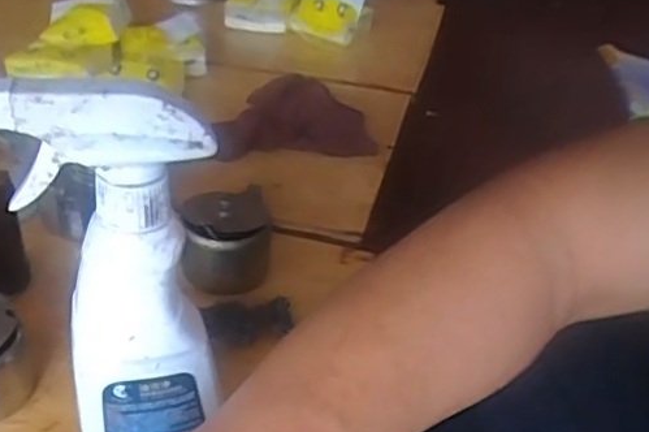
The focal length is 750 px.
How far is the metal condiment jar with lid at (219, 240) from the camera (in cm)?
62.1
